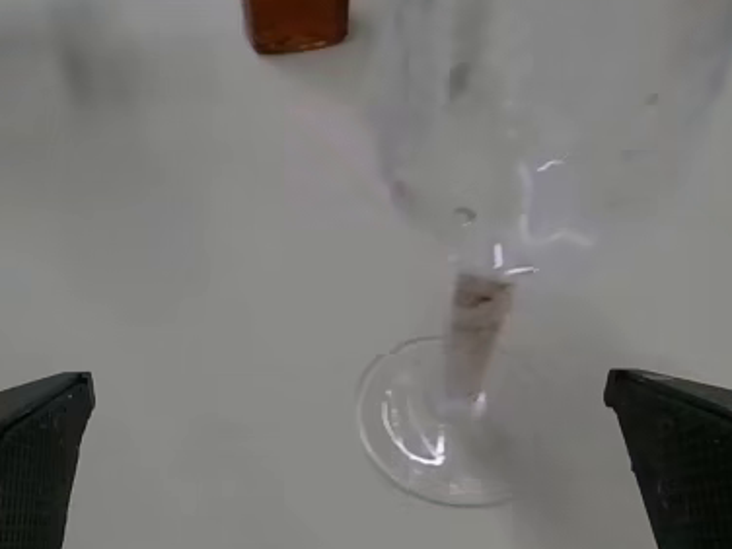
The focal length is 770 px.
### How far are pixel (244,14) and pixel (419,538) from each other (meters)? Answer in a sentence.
The 3D distance between pixel (244,14) and pixel (419,538) comes to 0.295 m.

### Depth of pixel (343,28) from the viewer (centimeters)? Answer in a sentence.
The camera is separated from pixel (343,28) by 40.4 cm.

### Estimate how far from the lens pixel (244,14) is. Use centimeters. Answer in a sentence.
In this image, the depth of pixel (244,14) is roughly 41.1 cm.

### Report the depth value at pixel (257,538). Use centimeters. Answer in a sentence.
Pixel (257,538) appears at a camera distance of 22.1 cm.

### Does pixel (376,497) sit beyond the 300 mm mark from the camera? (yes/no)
No.

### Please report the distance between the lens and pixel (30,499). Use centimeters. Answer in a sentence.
Measured from the camera, pixel (30,499) is 7.4 cm away.

